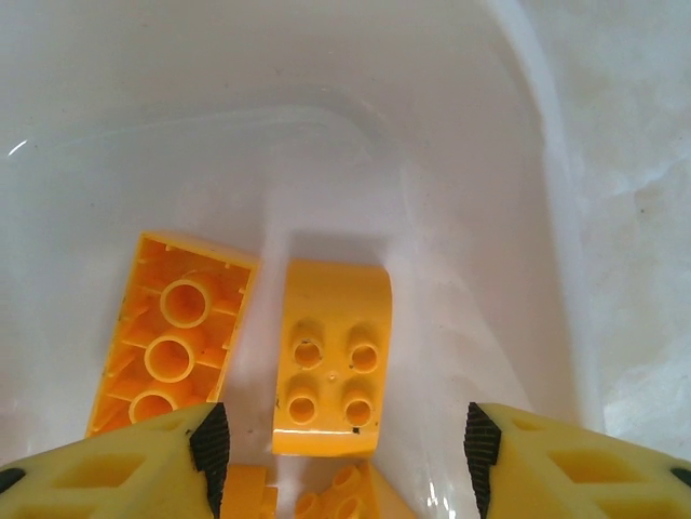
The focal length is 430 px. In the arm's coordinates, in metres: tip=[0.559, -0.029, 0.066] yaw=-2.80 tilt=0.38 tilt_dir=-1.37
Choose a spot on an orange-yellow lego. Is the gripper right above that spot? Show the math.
Orange-yellow lego: at (188, 291)
Spot straight below the gripper: (341, 379)
Offset right in the image ≈ -0.042 m
Offset up in the image ≈ 0.027 m
Image right, in the arm's axes = (cos(yaw), sin(yaw)) = (cos(-2.80), sin(-2.80)) = (-0.942, -0.335)
Image up, in the arm's axes = (-sin(yaw), cos(yaw)) = (0.335, -0.942)
Move = offset right * image right + offset up * image up = -0.042 * (-0.942, -0.335) + 0.027 * (0.335, -0.942) = (0.049, -0.011) m
Target = tip + move = (0.559, -0.029) + (0.049, -0.011) = (0.608, -0.040) m
Length of the move = sqrt(0.049^2 + (-0.011)^2) = 0.050 m
Lined up (within 0.02 m)? 0.050 >= 0.02, so no
